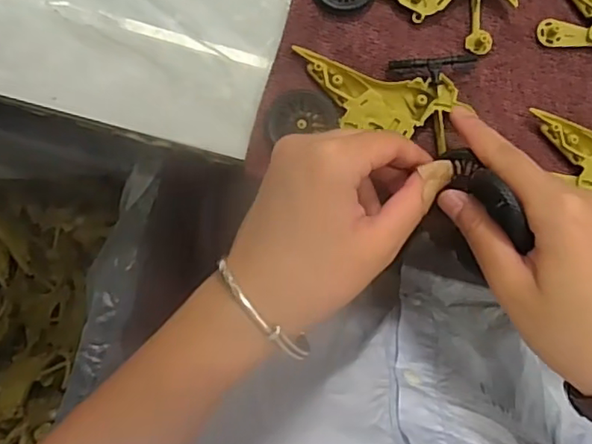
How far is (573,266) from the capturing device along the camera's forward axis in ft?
0.75

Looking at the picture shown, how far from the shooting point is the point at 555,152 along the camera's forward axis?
0.31m

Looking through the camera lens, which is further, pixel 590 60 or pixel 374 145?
pixel 590 60

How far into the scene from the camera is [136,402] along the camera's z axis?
26.3 cm

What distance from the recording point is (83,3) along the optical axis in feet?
1.04

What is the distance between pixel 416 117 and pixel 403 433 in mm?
157

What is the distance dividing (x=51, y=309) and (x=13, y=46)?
0.45 meters

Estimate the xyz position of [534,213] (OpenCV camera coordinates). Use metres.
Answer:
(0.103, -0.004, 0.237)

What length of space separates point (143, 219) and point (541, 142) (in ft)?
0.90

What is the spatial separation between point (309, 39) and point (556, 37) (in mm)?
142

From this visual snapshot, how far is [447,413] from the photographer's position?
1.030 feet

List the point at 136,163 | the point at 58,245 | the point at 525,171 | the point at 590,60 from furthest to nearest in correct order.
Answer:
the point at 58,245, the point at 136,163, the point at 590,60, the point at 525,171

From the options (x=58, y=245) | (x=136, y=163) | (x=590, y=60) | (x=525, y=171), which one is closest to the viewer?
(x=525, y=171)

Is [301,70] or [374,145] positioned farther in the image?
[301,70]

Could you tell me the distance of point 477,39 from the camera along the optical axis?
0.990 ft

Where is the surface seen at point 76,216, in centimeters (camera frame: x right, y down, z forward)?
(-24.0, -1.2, 68.7)

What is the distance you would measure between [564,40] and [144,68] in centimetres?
23.6

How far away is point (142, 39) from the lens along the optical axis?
317mm

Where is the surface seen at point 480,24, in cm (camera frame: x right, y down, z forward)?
(10.4, -11.2, 30.3)

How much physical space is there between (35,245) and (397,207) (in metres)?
0.55

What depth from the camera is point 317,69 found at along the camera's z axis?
0.996 feet

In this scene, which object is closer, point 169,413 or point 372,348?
point 169,413

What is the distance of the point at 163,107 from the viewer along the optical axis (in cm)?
32.0
